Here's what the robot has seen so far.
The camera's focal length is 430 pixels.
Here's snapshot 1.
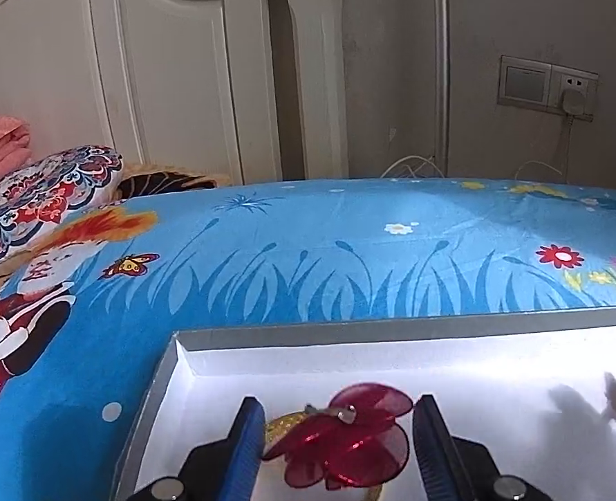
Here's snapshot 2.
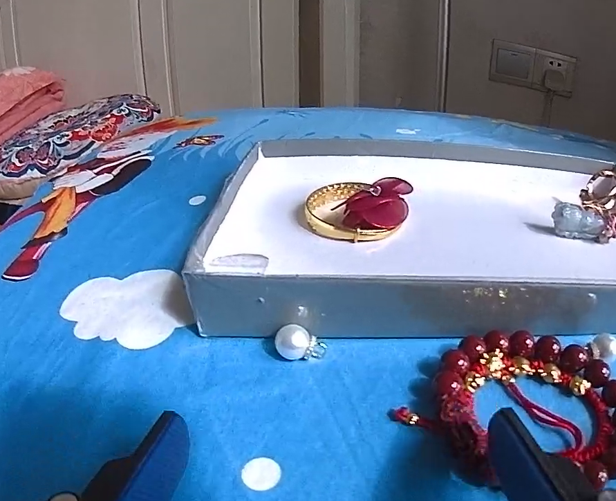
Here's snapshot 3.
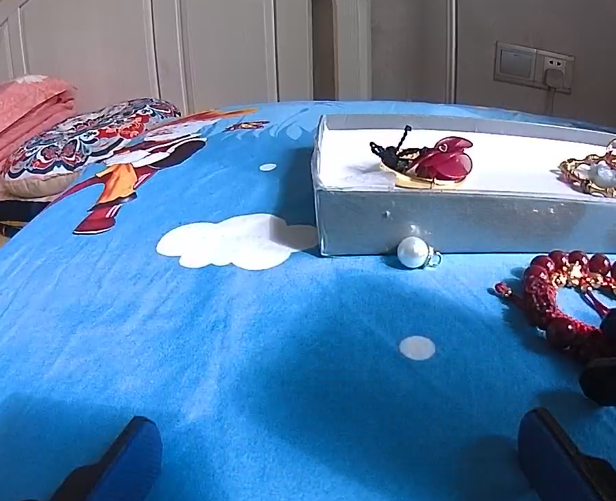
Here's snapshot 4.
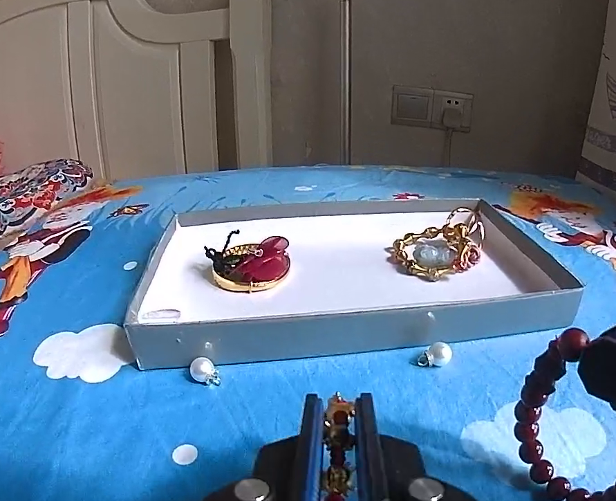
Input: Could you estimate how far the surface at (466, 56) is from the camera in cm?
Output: 82.3
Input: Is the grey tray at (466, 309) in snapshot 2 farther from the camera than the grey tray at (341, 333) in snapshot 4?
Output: nope
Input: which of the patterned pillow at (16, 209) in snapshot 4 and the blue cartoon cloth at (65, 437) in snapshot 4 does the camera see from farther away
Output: patterned pillow
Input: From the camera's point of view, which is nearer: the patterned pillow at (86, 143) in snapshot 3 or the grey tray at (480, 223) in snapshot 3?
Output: grey tray
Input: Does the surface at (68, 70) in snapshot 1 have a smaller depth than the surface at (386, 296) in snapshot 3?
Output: nope
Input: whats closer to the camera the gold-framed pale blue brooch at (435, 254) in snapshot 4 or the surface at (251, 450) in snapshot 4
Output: surface at (251, 450) in snapshot 4
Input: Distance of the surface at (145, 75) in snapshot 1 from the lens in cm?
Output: 78.3
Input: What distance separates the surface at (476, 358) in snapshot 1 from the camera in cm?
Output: 19.5
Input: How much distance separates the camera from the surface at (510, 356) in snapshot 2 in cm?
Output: 15.7
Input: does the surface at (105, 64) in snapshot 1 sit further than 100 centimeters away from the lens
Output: nope
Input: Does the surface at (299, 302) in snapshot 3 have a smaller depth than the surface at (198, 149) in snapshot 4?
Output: yep
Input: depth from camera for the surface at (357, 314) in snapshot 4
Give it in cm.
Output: 23.2
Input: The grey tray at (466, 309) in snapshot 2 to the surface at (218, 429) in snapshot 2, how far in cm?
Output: 10.6
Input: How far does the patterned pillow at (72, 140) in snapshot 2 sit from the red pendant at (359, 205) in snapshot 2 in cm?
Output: 58.8
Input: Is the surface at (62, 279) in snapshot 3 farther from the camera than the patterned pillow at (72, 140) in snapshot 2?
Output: nope
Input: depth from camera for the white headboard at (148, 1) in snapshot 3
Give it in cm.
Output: 89.4
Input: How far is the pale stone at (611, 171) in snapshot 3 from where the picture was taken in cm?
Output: 25.3
